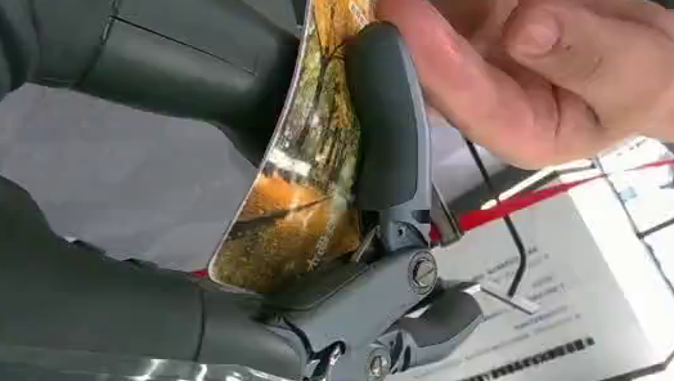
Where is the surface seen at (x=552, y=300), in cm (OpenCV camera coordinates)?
(185.0, 94.2, 469.8)

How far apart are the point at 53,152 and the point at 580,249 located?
401.5cm

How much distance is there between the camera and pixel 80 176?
7.271 ft

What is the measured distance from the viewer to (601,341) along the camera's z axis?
4458 millimetres

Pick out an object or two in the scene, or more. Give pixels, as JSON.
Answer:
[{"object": "card", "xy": [317, 117]}]

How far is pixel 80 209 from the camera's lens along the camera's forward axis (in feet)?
8.023

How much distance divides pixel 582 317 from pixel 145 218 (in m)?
3.581

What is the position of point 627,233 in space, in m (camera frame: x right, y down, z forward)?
(2.428, 0.361, 4.526)

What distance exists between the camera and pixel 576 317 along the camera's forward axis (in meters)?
4.580

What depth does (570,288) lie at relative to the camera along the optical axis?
4614 millimetres

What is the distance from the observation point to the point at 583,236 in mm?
4534

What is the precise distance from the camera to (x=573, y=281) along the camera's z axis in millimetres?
4591

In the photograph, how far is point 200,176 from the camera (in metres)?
2.656

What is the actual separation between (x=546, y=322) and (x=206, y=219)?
313.6cm

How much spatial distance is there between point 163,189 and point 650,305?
12.738 feet
